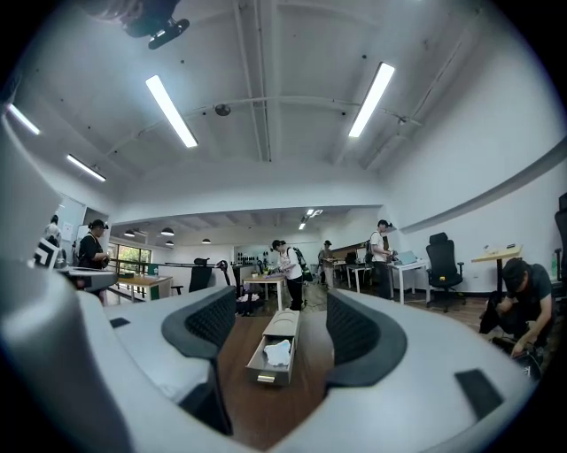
the depth at the box seen at (275, 347)? A rough figure will do.
~0.3 m
Give the depth of the point at (353, 282) relative to the camera. A rough figure will do.
~4.2 m
So how far away from us is the point at (316, 199) in this picture? A rough figure will do.
~2.8 m
Which is further into the scene, the point at (294, 226) or the point at (335, 134)?
The point at (294, 226)
